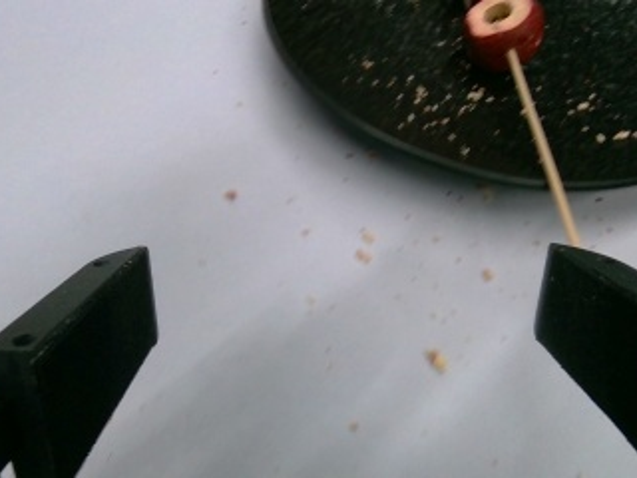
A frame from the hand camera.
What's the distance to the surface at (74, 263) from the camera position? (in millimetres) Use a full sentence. The surface at (74, 263) lies at roughly 144 millimeters from the camera.
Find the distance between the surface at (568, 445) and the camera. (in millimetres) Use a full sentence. The camera is separated from the surface at (568, 445) by 126 millimeters.
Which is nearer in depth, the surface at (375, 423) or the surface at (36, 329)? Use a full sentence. Comparing the surface at (375, 423) with the surface at (36, 329), the nearer to the camera is the surface at (36, 329).
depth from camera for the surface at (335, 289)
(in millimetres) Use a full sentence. From where the picture was taken, the surface at (335, 289) is about 146 millimeters away.
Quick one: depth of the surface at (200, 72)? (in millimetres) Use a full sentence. The surface at (200, 72) sits 194 millimeters from the camera.
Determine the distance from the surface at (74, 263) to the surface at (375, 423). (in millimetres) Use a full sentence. Going straight from the surface at (74, 263) to the surface at (375, 423) covers 111 millimeters.
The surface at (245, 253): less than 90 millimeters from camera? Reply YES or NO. NO
